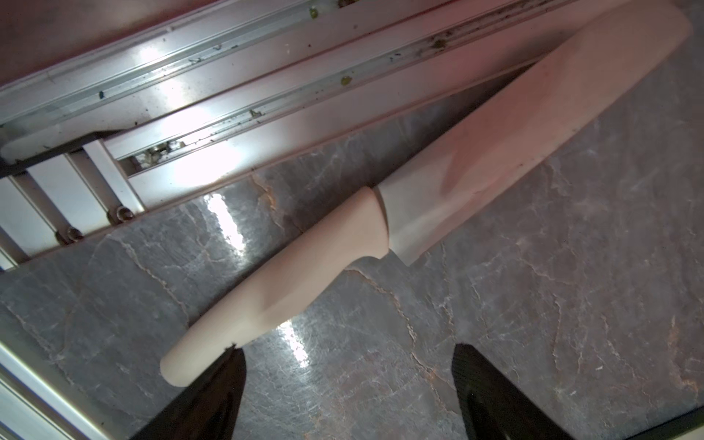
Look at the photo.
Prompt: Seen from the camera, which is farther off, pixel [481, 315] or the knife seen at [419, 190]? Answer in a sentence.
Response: Of the pair pixel [481, 315] and the knife seen at [419, 190], the one farther out is pixel [481, 315].

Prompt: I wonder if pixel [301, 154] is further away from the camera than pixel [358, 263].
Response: Nope.

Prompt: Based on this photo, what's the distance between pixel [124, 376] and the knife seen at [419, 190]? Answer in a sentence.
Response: The 3D distance between pixel [124, 376] and the knife seen at [419, 190] comes to 196mm.

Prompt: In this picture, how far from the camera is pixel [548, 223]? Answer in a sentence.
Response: Seen from the camera, pixel [548, 223] lies at a depth of 150mm.

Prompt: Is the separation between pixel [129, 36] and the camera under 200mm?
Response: Yep.

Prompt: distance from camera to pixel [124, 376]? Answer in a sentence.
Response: Pixel [124, 376] sits 145mm from the camera.

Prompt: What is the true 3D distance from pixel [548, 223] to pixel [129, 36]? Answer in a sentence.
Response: A string stretched from pixel [548, 223] to pixel [129, 36] would measure 258mm.

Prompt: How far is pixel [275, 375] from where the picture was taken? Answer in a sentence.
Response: The z-distance from the camera to pixel [275, 375] is 160mm.

